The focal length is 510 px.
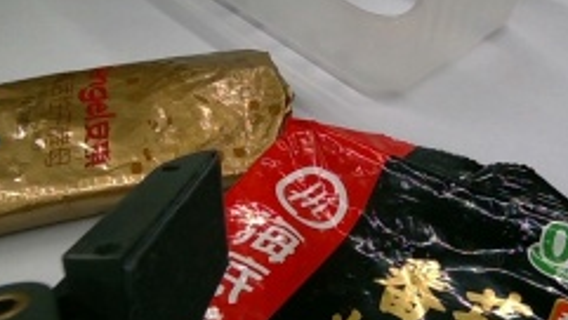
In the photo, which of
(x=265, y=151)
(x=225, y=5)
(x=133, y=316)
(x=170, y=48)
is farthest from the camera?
(x=225, y=5)

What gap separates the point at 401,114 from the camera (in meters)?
0.254

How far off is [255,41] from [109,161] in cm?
12.9

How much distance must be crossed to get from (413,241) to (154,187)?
0.110 metres

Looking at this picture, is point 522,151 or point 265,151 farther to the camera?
point 522,151

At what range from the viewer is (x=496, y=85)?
0.267 m

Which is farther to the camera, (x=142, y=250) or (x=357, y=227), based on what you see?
(x=357, y=227)

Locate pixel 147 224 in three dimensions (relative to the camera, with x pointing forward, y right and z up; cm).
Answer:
(7.4, -1.8, -0.9)

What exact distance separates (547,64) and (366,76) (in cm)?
11.5

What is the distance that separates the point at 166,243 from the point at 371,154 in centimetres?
12.8

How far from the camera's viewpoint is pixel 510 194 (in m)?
0.177

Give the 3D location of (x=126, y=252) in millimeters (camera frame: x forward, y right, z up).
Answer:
(68, -19, -11)

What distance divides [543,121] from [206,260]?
21.5 centimetres

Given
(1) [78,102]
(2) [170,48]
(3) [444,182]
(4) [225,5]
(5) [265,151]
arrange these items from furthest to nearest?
(4) [225,5]
(2) [170,48]
(1) [78,102]
(5) [265,151]
(3) [444,182]

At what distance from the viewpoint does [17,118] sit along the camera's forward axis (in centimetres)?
22.4

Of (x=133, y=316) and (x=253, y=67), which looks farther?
(x=253, y=67)

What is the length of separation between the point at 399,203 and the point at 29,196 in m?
0.137

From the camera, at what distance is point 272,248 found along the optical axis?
0.168 meters

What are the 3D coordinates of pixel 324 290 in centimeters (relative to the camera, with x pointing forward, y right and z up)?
(16.0, 1.3, -4.0)

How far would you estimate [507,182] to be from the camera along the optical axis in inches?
7.14

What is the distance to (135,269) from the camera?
67mm

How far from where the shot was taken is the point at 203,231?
0.297 feet

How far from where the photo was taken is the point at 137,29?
321 mm
